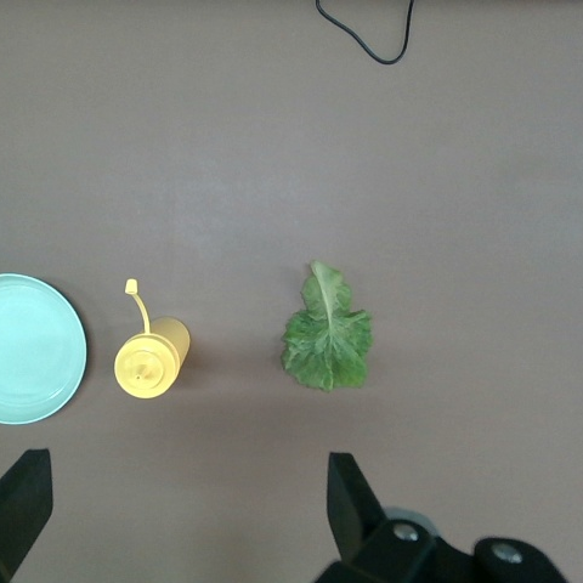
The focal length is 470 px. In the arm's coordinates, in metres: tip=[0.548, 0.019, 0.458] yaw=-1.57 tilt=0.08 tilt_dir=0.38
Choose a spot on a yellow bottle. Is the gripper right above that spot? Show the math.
Yellow bottle: pixel (147, 363)
Going straight down, the gripper lands at: (224, 323)
Offset right in the image ≈ -0.070 m
Offset up in the image ≈ -0.019 m
Image right, in the arm's axes = (cos(yaw), sin(yaw)) = (cos(-1.57), sin(-1.57)) = (0.001, -1.000)
Image up, in the arm's axes = (-sin(yaw), cos(yaw)) = (1.000, 0.001)
Move = offset right × image right + offset up × image up = -0.070 × (0.001, -1.000) + (-0.019) × (1.000, 0.001) = (-0.019, 0.070) m
New position = tip + move = (0.548, 0.019) + (-0.019, 0.070) = (0.529, 0.089) m
Length of the move = √((-0.019)² + 0.070²) = 0.073 m
Lined up (within 0.02 m)? 0.073 ≥ 0.02, so no
